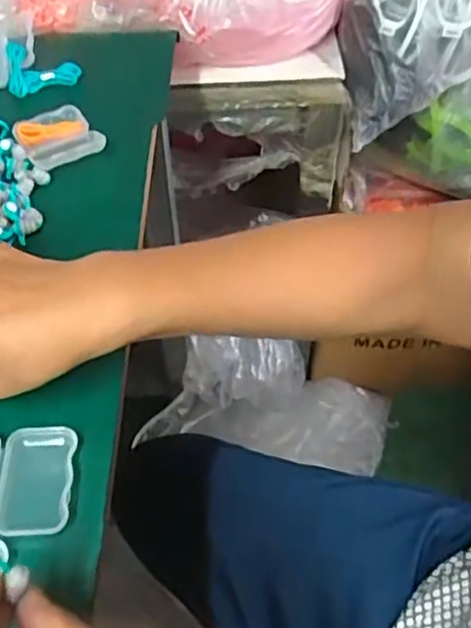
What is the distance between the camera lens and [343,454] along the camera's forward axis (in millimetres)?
1134

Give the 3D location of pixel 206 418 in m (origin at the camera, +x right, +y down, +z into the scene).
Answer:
(-0.047, 0.163, 1.033)

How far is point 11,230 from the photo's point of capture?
432 mm

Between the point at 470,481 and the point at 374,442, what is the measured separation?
0.158 meters

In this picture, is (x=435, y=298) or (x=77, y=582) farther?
(x=435, y=298)

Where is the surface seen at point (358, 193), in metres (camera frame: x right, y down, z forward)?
(0.167, -0.166, 0.903)

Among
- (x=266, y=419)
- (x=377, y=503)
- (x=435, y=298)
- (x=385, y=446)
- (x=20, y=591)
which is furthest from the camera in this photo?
(x=385, y=446)

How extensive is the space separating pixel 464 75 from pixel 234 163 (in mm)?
281

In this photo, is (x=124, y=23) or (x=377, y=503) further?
(x=124, y=23)

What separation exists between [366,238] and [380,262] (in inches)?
0.58

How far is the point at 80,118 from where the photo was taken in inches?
20.03

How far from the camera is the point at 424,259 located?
0.353 metres

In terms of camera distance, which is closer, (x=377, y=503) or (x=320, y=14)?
(x=377, y=503)

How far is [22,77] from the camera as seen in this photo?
1.792ft

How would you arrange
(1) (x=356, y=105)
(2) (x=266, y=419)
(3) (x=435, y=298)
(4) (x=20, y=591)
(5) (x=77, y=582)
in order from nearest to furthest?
(4) (x=20, y=591)
(5) (x=77, y=582)
(3) (x=435, y=298)
(1) (x=356, y=105)
(2) (x=266, y=419)

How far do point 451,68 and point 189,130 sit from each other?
0.992 feet

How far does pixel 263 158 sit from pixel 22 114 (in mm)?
322

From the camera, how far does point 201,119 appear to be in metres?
0.724

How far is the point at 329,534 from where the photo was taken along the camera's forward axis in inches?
18.07

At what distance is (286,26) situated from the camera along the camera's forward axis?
2.138ft

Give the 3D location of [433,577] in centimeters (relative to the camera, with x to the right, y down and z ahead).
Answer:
(11.8, 15.7, 41.0)

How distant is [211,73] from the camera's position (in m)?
0.700

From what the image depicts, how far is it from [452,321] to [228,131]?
0.444m
